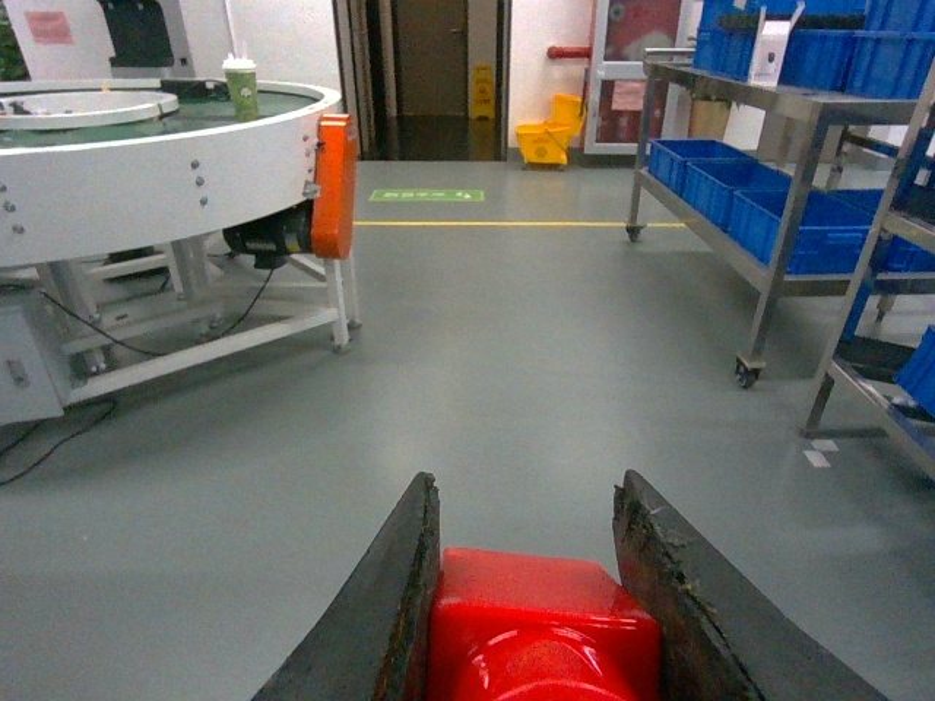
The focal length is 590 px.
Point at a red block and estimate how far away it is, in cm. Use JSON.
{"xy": [542, 636], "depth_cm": 7.4}
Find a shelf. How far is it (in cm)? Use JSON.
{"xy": [794, 216], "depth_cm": 168.0}
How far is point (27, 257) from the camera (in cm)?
129.6
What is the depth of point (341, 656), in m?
0.063
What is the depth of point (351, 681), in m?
0.061
